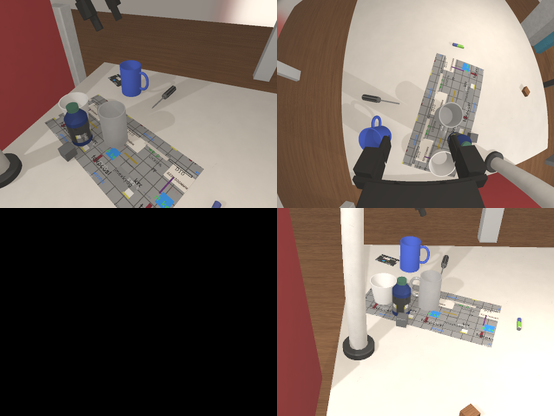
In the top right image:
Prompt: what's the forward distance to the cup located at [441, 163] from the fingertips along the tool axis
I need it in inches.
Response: About 7.7 in.

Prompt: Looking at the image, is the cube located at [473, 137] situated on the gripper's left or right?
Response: That's right.

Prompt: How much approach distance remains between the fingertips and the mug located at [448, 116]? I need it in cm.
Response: About 27.3 cm along the axis.

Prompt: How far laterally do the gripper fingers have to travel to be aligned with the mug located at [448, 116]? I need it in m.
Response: Maybe 0.108 m right.

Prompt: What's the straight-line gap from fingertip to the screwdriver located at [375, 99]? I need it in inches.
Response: About 13.1 in from the screwdriver located at [375, 99].

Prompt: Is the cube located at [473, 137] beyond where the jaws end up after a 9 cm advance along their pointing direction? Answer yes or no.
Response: yes

